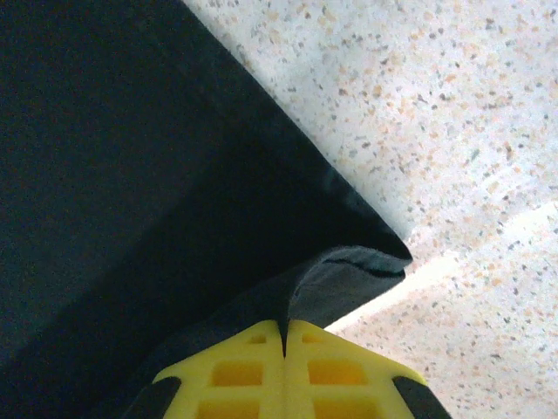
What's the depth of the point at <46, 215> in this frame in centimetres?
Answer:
17.8 cm.
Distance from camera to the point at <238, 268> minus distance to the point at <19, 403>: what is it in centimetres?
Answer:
-4.0 cm.
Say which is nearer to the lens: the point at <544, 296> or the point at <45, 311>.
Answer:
The point at <544, 296>.
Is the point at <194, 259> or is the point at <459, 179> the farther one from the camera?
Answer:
The point at <194, 259>.
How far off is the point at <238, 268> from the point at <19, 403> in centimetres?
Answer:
17.3 cm.
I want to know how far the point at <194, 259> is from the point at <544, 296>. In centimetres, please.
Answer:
16.9 cm.
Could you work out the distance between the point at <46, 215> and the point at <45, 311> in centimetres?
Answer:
5.9 cm.
